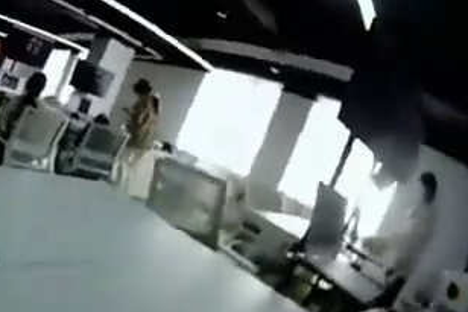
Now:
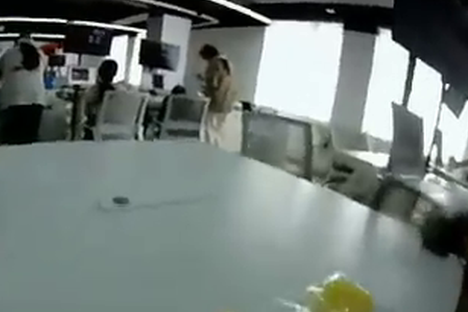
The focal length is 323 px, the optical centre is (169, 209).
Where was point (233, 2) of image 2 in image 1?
[180, 41]
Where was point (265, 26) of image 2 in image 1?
[205, 72]
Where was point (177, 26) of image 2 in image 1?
[118, 53]
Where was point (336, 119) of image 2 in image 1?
[254, 176]
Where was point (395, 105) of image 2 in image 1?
[323, 185]
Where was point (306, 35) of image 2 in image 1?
[243, 89]
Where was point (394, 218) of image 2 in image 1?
[300, 306]
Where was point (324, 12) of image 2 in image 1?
[267, 71]
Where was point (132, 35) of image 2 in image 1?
[74, 52]
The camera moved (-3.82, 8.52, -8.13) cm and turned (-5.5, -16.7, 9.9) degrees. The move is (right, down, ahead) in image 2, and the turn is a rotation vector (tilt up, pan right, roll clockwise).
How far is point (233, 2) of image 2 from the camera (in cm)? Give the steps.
In image 1: (180, 41)
Lens distortion: too large to triangulate
Estimated depth: about 418.2 cm
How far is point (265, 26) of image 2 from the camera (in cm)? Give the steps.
In image 1: (205, 72)
Lens distortion: too large to triangulate
Estimated depth: about 479.4 cm
